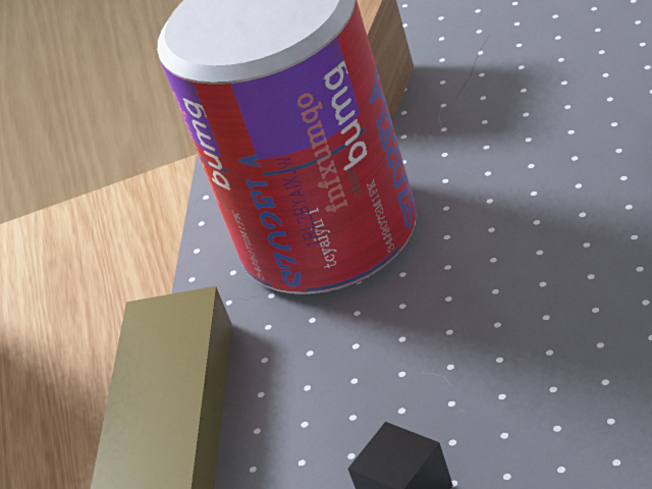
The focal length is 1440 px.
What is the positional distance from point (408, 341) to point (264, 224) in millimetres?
69

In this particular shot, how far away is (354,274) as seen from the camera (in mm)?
552

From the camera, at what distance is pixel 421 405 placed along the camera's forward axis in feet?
1.654

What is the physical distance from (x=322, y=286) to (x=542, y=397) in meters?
0.103

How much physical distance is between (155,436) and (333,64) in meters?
0.143

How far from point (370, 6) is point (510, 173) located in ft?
0.323

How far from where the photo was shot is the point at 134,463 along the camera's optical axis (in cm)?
49.0

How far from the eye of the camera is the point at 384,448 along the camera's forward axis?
0.465 meters

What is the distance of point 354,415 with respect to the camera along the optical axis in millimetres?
509

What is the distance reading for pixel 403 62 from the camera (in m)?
0.649

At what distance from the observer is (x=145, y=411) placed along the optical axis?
50.7 cm

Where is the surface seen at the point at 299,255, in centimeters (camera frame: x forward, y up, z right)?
(54.4, -0.4, -1.0)

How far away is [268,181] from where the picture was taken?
0.521m

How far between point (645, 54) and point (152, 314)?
0.796ft

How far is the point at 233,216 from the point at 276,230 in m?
0.020

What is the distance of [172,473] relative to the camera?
1.580 feet

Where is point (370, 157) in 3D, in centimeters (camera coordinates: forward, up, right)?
(53.1, 3.2, 1.6)

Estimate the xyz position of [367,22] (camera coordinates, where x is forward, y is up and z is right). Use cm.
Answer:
(61.1, 9.4, 1.7)
